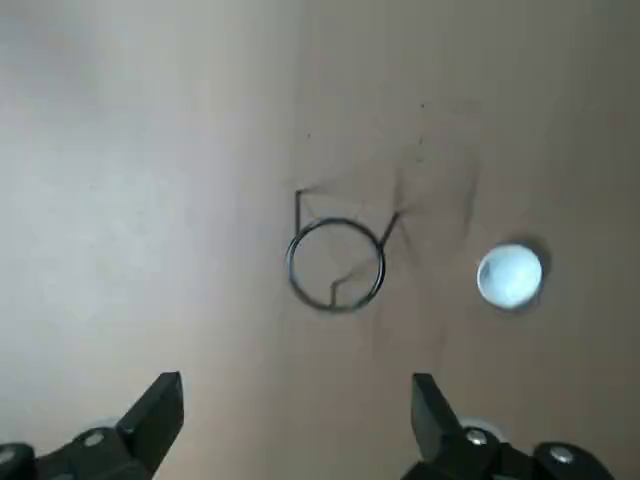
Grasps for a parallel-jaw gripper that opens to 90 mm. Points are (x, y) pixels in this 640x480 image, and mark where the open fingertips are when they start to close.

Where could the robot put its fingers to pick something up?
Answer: [[474, 299], [535, 243]]

